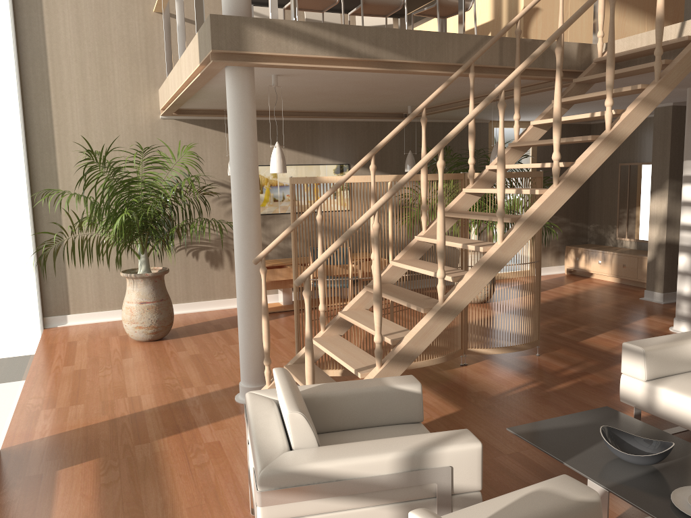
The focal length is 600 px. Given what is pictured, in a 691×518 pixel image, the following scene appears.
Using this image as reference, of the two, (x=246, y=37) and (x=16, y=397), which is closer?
(x=246, y=37)

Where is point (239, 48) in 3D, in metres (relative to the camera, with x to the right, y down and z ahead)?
(-0.70, -1.40, 3.96)

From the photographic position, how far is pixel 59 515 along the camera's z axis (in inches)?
117

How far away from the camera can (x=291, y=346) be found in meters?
5.87

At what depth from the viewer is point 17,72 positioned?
6401mm

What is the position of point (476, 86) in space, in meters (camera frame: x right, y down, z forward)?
(1.28, -1.69, 5.86)

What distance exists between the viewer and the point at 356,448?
235 cm

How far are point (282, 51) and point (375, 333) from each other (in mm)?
2040

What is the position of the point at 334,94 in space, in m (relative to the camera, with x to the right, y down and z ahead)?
(-0.12, -1.70, 6.19)

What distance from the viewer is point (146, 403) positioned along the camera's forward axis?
14.6 ft

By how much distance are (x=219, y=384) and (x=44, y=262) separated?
2.05 metres

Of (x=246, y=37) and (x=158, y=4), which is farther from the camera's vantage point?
(x=158, y=4)

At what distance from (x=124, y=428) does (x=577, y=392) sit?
10.6 ft

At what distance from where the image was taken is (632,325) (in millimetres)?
6339

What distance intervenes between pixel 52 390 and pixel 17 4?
4.28m

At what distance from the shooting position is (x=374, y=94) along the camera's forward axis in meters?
6.21

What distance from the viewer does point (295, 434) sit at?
2.37 meters

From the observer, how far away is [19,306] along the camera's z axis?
16.9ft

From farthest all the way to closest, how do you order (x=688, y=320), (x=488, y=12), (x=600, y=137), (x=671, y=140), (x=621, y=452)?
1. (x=671, y=140)
2. (x=488, y=12)
3. (x=688, y=320)
4. (x=600, y=137)
5. (x=621, y=452)

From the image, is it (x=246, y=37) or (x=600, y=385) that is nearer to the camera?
(x=246, y=37)

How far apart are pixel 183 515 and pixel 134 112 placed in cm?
528

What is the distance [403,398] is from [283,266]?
15.0 feet

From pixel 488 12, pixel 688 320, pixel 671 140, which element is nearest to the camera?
pixel 688 320
